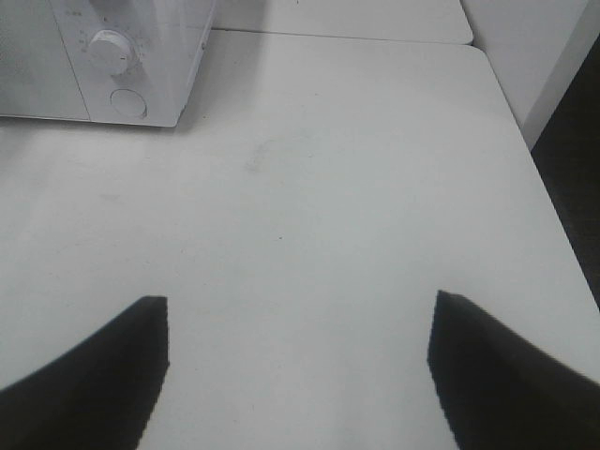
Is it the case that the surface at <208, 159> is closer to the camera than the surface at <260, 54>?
yes

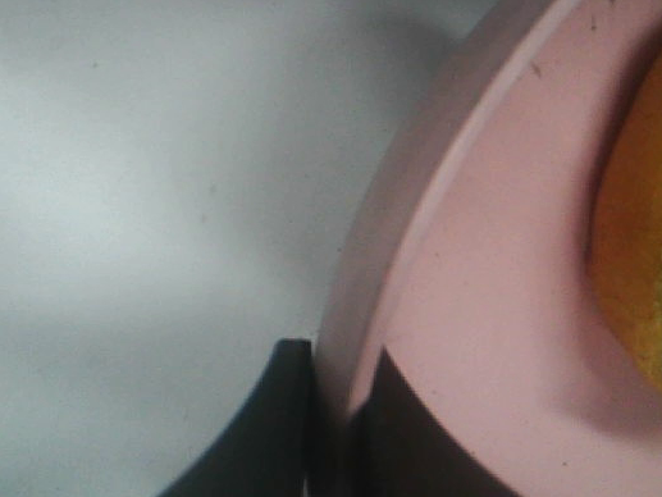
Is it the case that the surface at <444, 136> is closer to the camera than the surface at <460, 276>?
yes

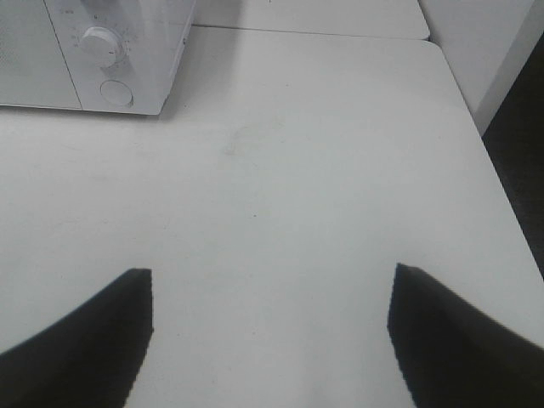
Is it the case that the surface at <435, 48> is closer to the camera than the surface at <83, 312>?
no

